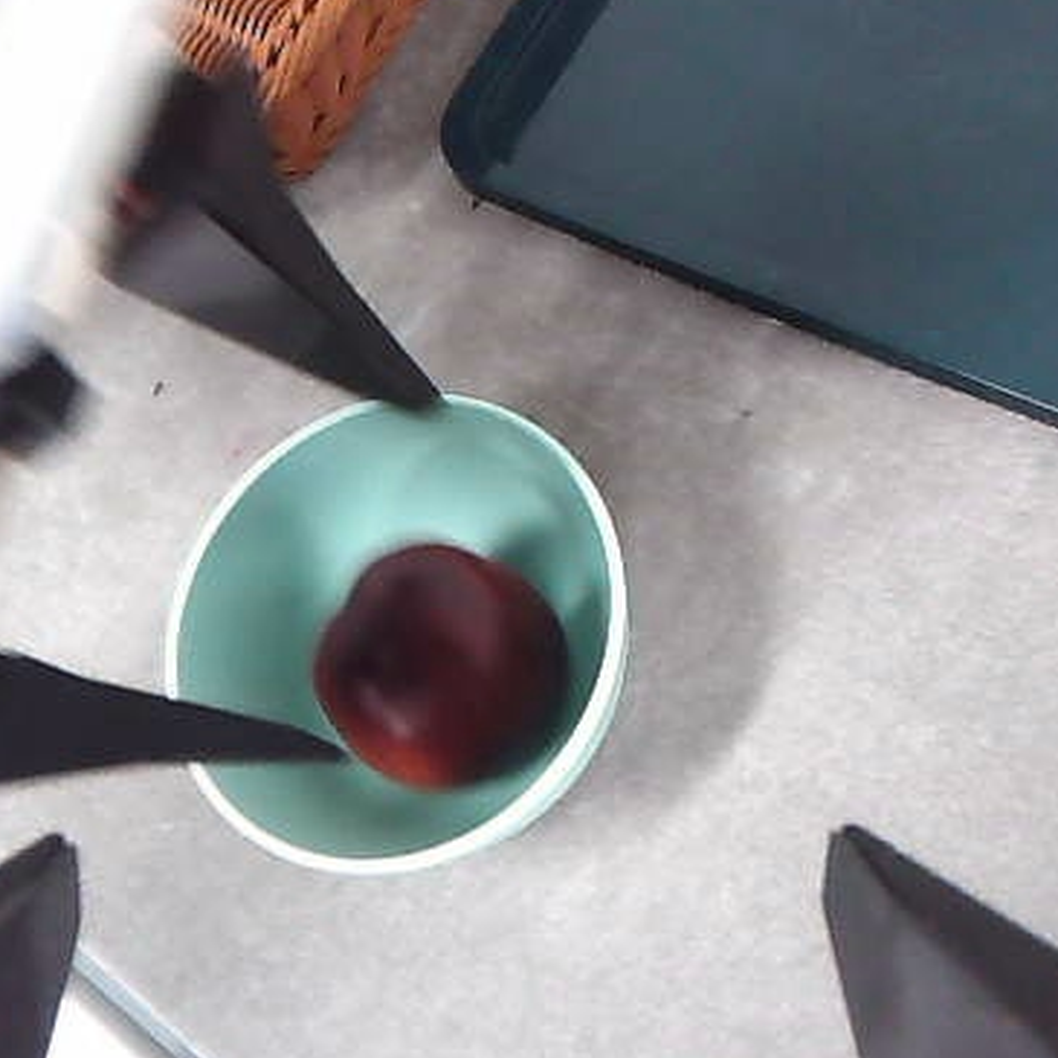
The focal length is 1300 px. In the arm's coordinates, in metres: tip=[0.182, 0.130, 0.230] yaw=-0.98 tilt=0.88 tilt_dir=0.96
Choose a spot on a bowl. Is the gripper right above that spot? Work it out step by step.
Bowl: at (265, 529)
Spot straight below the gripper: (817, 1050)
Gap right in the picture ≈ -0.123 m
Gap up in the picture ≈ 0.128 m
Picture right, in the arm's axes = (cos(yaw), sin(yaw)) = (cos(-0.98), sin(-0.98)) = (0.557, -0.830)
Picture up, in the arm's axes = (-sin(yaw), cos(yaw)) = (0.830, 0.557)
Move = gap right * picture right + gap up * picture up = -0.123 * (0.557, -0.830) + 0.128 * (0.830, 0.557) = (0.038, 0.173) m
Target = tip + move = (0.182, 0.130) + (0.038, 0.173) = (0.220, 0.303) m
Distance to move = sqrt(0.038^2 + 0.173^2) = 0.177 m
Lined up (within 0.02 m)? 0.177 >= 0.02, so no
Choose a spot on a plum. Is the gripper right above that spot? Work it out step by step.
Plum: at (442, 665)
Spot straight below the gripper: (817, 1050)
Gap right in the picture ≈ -0.065 m
Gap up in the picture ≈ 0.077 m
Picture right, in the arm's axes = (cos(yaw), sin(yaw)) = (cos(-0.98), sin(-0.98)) = (0.557, -0.830)
Picture up, in the arm's axes = (-sin(yaw), cos(yaw)) = (0.830, 0.557)
Move = gap right * picture right + gap up * picture up = -0.065 * (0.557, -0.830) + 0.077 * (0.830, 0.557) = (0.028, 0.097) m
Target = tip + move = (0.182, 0.130) + (0.028, 0.097) = (0.210, 0.227) m
Distance to move = sqrt(0.028^2 + 0.097^2) = 0.101 m
Lined up (within 0.02 m)? 0.101 >= 0.02, so no
